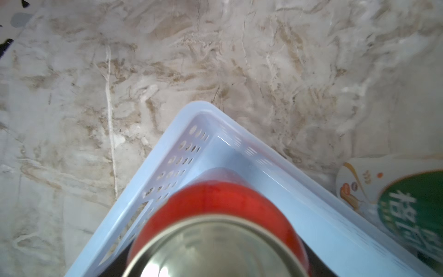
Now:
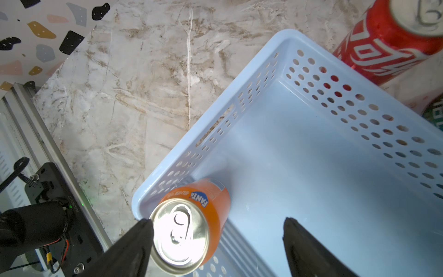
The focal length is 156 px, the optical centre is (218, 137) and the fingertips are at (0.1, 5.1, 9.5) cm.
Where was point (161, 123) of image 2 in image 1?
[82, 201]
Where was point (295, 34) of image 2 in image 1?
[207, 106]
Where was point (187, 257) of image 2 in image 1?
out of view
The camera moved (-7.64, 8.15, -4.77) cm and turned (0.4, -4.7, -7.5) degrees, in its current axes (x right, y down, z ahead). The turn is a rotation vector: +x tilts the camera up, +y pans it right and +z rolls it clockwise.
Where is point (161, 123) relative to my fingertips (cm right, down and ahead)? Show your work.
Match in image 1: (82, 201)
Lens distortion: small
Corrected for the turn = (82, 201) rotated by (-0.4, 4.7, 7.5) degrees = (96, 182)
Disparity in x = 96 - 161 = -65 px
Pixels from centre = 96 - 218 = -122 px
Depth = (focal length × move right - pixels from centre × move ahead) / disparity = (156 × (-7.64) - (-122) × (-4.77)) / (-65) = (-1191.84 - 581.94) / (-65) = -1773.78 / (-65) = 27.3 cm
Right of the camera = (x - centre x) × depth / focal length = (161 - 218) × 27.3 / 156 = -10.0 cm
Down from the camera = (y - centre y) × depth / focal length = (123 - 137) × 27.3 / 156 = -2.4 cm
Offset = (right, down, depth) - fingertips = (-10.0, -2.4, 27.3) - (0.1, 5.1, 9.5) = (-10.1, -7.5, 17.8) cm
Would the fingertips close on that exact spot? no
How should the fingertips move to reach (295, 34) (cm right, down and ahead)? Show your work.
Match in image 1: (207, 106)
Lens distortion: small
Corrected for the turn = (207, 106) rotated by (-0.4, 4.7, 7.5) degrees = (224, 107)
Disparity in y = 107 - 34 = 73 px
Pixels from centre = 107 - 137 = -30 px
Depth = (focal length × move down - pixels from centre × move ahead) / disparity = (156 × 8.15 - (-30) × (-4.77)) / 73 = (1271.4 - 143.1) / 73 = 1128.3 / 73 = 15.5 cm
Right of the camera ≈ 7.7 cm
Down from the camera ≈ -9.7 cm
Offset = (right, down, depth) - fingertips = (7.7, -9.7, 15.5) - (0.1, 5.1, 9.5) = (7.6, -14.8, 6.0) cm
Would the fingertips close on that exact spot? no
